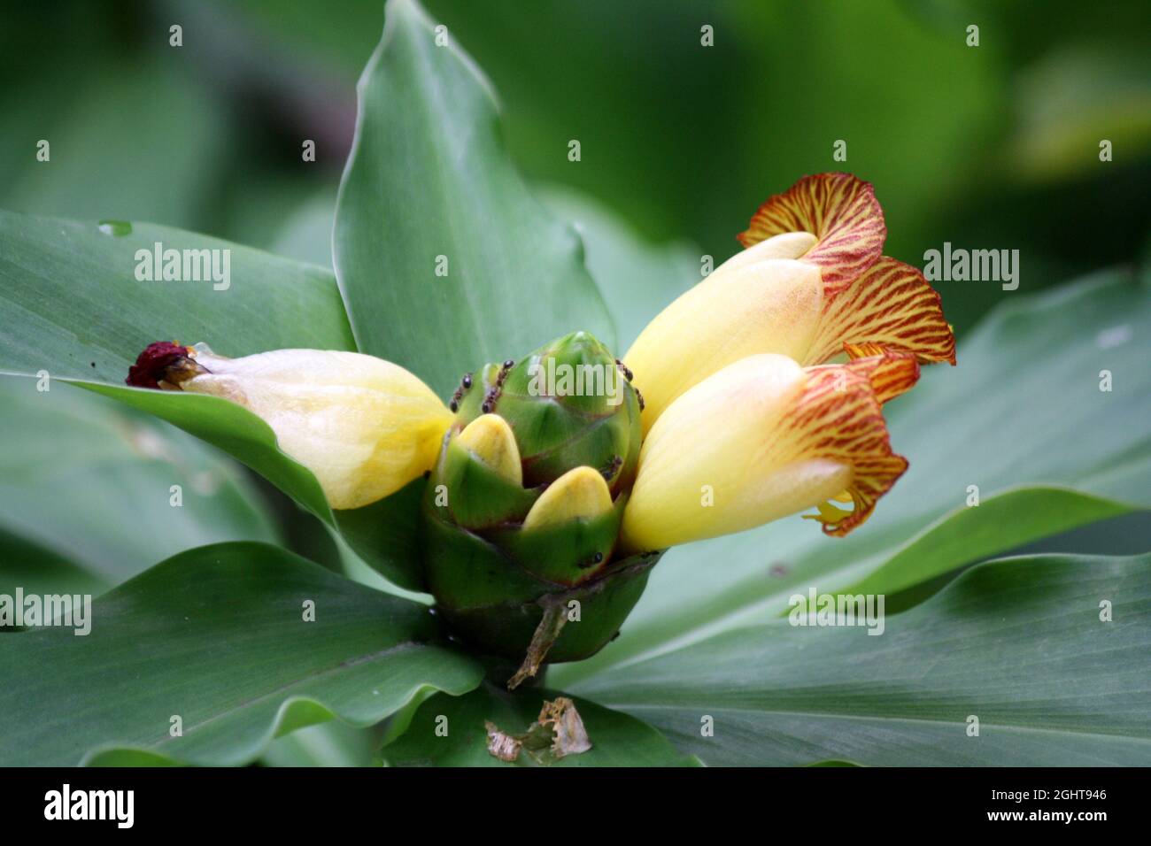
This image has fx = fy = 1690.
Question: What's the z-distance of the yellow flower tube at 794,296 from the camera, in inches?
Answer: 10.7 inches from the camera.

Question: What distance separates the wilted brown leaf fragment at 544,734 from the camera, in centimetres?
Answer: Looks like 26.3 centimetres.

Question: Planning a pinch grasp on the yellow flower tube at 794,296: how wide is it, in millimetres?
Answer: About 27 millimetres.

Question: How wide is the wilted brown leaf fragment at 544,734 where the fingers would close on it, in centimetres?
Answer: About 1.0 centimetres across.

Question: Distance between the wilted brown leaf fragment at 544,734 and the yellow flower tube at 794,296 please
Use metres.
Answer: Close to 0.081 metres.

